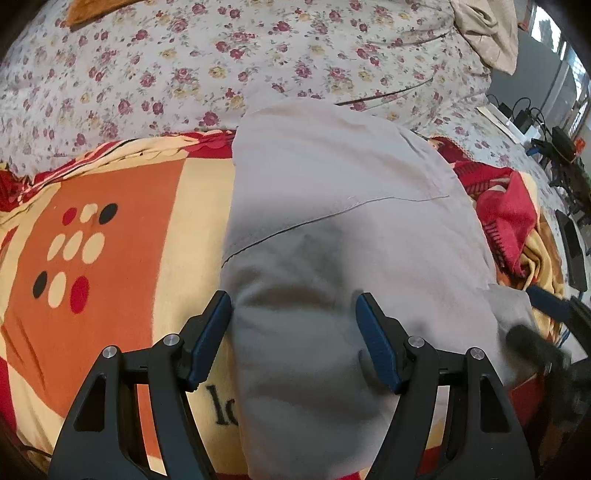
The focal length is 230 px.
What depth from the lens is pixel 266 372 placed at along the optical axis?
0.089m

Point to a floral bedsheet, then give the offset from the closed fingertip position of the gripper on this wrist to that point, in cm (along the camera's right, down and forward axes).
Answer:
(221, 66), offset (-11.0, -30.7, 13.3)

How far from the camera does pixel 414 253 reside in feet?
0.420

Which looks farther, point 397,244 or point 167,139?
point 167,139

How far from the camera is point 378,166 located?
0.156 metres

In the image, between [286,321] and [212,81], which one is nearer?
[286,321]

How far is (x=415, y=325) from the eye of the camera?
0.106 meters

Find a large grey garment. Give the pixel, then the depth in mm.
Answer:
[332,206], 134 mm

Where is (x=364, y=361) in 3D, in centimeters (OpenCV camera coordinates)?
(3.4, 5.7, 9.5)

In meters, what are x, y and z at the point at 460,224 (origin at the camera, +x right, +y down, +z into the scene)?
(0.132, -0.014, 0.143)

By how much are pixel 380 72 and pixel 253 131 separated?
0.326 metres

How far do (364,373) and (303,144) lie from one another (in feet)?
0.523

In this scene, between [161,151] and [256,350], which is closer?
[256,350]

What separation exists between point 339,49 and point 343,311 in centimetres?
43.0

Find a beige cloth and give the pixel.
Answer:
[487, 33]

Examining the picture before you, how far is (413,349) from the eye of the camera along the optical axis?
0.067 metres

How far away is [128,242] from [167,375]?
0.167 meters

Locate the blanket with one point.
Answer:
(506, 218)

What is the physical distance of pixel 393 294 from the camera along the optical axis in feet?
0.381

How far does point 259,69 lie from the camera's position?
0.921ft

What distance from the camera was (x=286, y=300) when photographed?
0.107m
